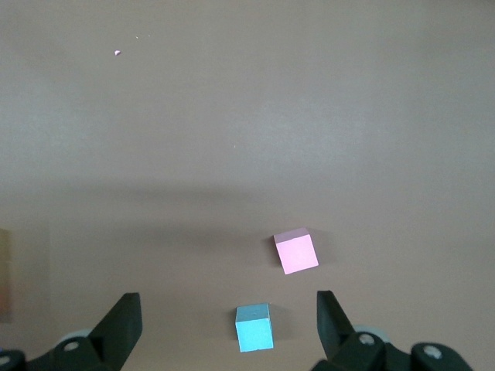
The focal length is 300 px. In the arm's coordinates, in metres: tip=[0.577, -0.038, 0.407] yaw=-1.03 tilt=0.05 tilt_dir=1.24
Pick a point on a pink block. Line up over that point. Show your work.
Pink block: at (295, 243)
Going straight down, the gripper lands at: (248, 200)
Error right in the picture ≈ 0.082 m
Error up in the picture ≈ -0.069 m
Picture right, in the arm's axes = (cos(yaw), sin(yaw)) = (cos(-1.03), sin(-1.03)) = (0.515, -0.857)
Picture up, in the arm's axes = (-sin(yaw), cos(yaw)) = (0.857, 0.515)
Move = error right × picture right + error up × picture up = 0.082 × (0.515, -0.857) + (-0.069) × (0.857, 0.515) = (-0.017, -0.106) m
New position = tip + move = (0.577, -0.038) + (-0.017, -0.106) = (0.560, -0.144) m
Length of the move = √((-0.017)² + (-0.106)²) = 0.107 m
Lined up to begin with (within 0.02 m)? 0.107 ≥ 0.02, so no
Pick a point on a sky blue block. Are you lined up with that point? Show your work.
Sky blue block: at (253, 325)
Going straight down, the gripper lands at: (248, 200)
Error right in the picture ≈ 0.008 m
Error up in the picture ≈ -0.217 m
Picture right, in the arm's axes = (cos(yaw), sin(yaw)) = (cos(-1.03), sin(-1.03)) = (0.515, -0.857)
Picture up, in the arm's axes = (-sin(yaw), cos(yaw)) = (0.857, 0.515)
Move = error right × picture right + error up × picture up = 0.008 × (0.515, -0.857) + (-0.217) × (0.857, 0.515) = (-0.182, -0.119) m
New position = tip + move = (0.577, -0.038) + (-0.182, -0.119) = (0.395, -0.157) m
Length of the move = √((-0.182)² + (-0.119)²) = 0.217 m
Lined up (within 0.02 m)? 0.217 ≥ 0.02, so no
